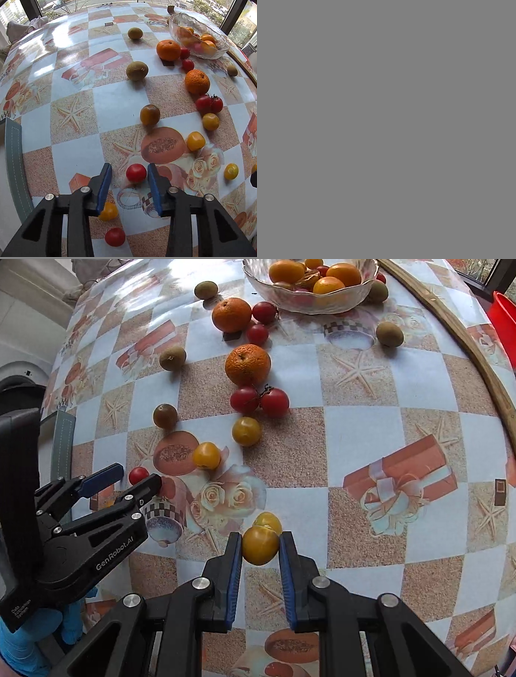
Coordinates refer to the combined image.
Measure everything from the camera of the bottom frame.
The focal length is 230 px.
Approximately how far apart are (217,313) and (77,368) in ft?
0.942

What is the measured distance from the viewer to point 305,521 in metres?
0.165

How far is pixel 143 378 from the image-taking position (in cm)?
22.2

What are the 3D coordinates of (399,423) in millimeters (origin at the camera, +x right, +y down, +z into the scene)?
(113, -37, 156)

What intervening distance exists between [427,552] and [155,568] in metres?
0.245

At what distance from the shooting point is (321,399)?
6.81 inches

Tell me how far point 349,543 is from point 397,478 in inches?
2.44

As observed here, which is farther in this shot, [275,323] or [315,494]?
[275,323]

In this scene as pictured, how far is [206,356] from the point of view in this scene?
20.4cm

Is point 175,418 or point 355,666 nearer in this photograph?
point 355,666

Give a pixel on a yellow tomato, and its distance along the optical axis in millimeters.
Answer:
(260,545), 108 millimeters

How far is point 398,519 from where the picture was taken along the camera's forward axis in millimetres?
148

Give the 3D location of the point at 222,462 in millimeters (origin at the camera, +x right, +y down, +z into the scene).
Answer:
(-29, -5, 187)

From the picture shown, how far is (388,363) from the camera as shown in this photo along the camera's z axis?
0.531 ft

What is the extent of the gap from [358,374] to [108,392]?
28.5cm

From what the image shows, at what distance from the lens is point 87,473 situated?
23.0 centimetres

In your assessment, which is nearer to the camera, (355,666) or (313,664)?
(355,666)

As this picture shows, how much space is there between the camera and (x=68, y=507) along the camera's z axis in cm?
14.6
